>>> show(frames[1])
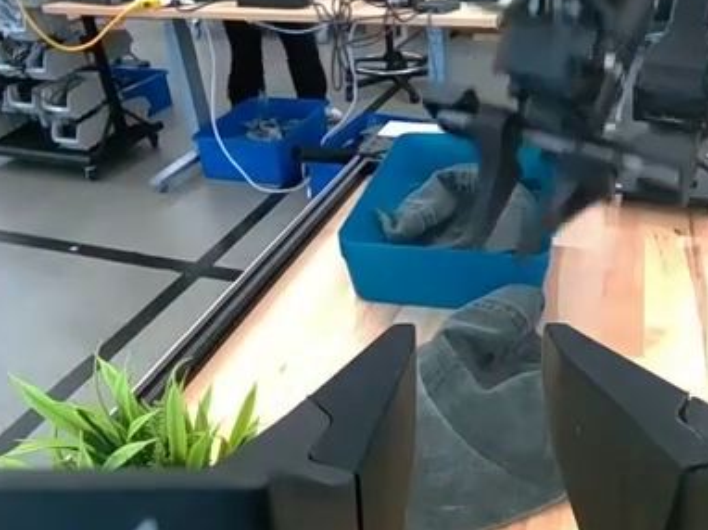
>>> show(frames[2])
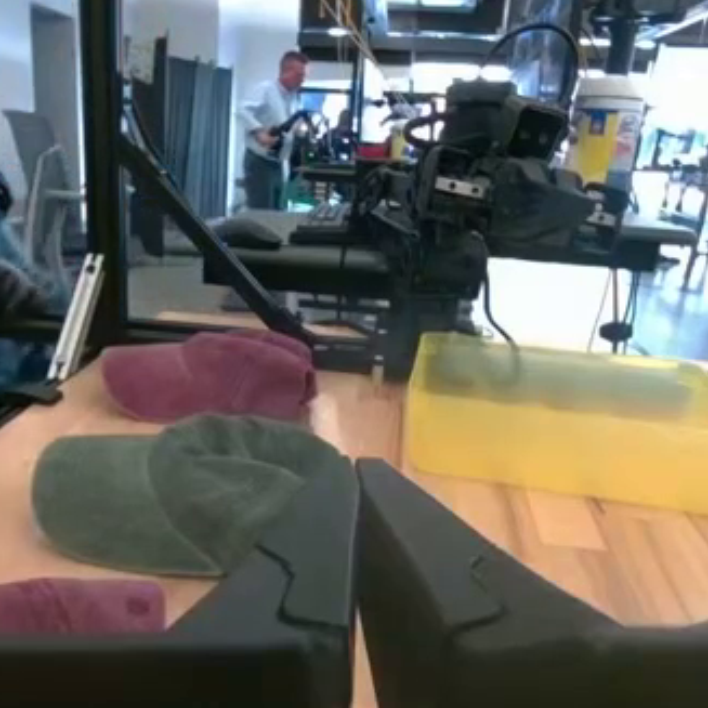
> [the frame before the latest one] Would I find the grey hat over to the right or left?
Right
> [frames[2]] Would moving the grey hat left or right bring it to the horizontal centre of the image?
Right
